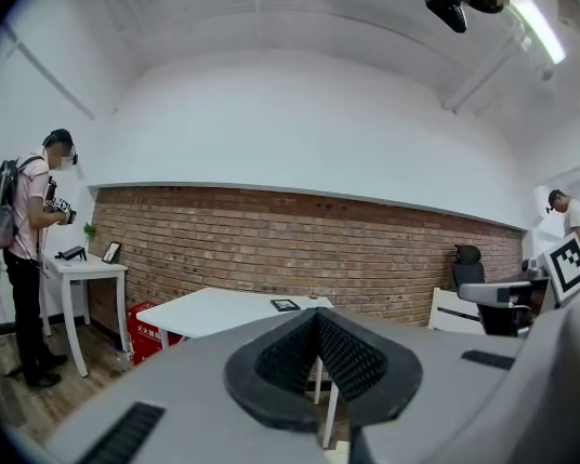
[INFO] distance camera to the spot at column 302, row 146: 101.4 cm.
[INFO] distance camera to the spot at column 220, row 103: 107.7 cm.
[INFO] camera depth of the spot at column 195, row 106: 108.4 cm.
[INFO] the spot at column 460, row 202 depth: 94.5 cm.
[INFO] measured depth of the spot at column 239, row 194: 113.0 cm.
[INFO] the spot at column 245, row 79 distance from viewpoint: 110.5 cm.
